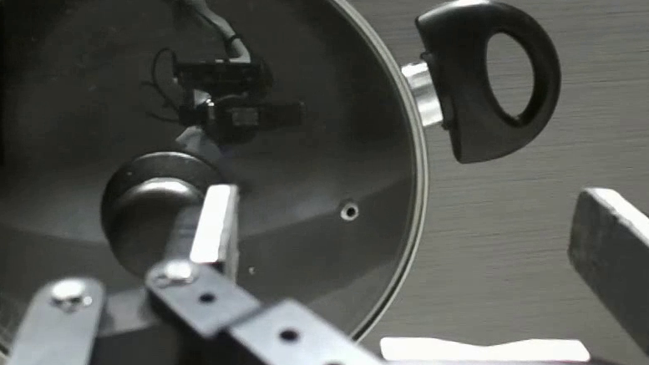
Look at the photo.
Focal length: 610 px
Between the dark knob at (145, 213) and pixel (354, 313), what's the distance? The distance is about 14.2 cm.
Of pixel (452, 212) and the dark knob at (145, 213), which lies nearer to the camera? The dark knob at (145, 213).
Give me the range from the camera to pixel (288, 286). Looks like 36.7 cm.
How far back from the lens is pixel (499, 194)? It's roughly 44.0 cm from the lens.
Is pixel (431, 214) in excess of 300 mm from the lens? yes
